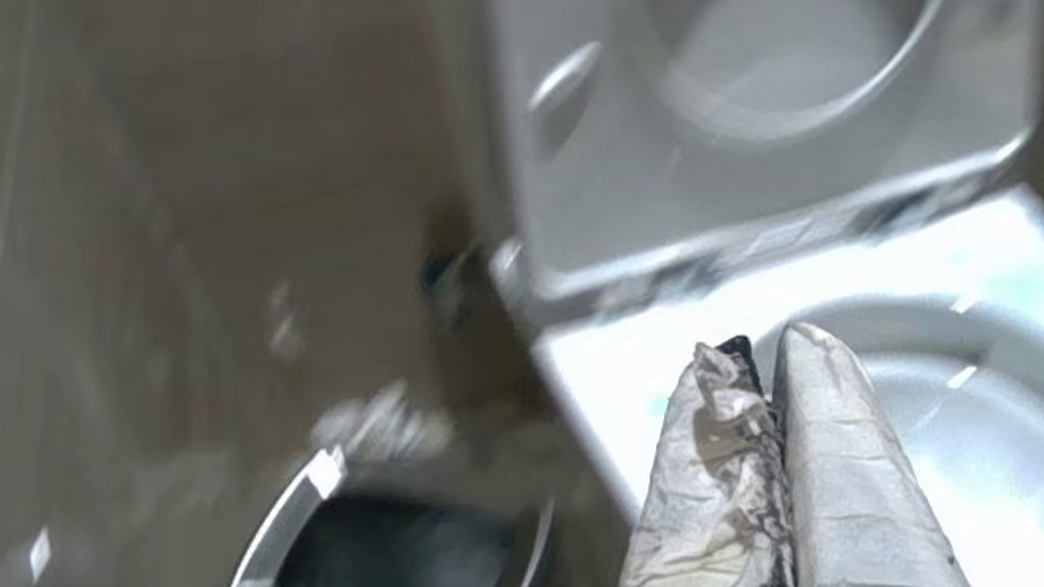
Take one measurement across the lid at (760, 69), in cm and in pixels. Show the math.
Real size: about 42.0 cm
Edge pixels: (444, 69), (1036, 69)
Apparent size = 1036 - 444 = 592 px
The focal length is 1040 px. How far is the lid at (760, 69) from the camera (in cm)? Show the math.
Distance = focal length * real size / apparent size = 1040 * 42.0 / 592 = 73.8 cm
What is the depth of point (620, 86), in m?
0.644
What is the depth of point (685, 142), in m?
0.684
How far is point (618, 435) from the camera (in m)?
0.680
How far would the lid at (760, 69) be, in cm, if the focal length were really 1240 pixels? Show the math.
Distance = focal length * real size / apparent size = 1240 * 42.0 / 592 = 88.0 cm
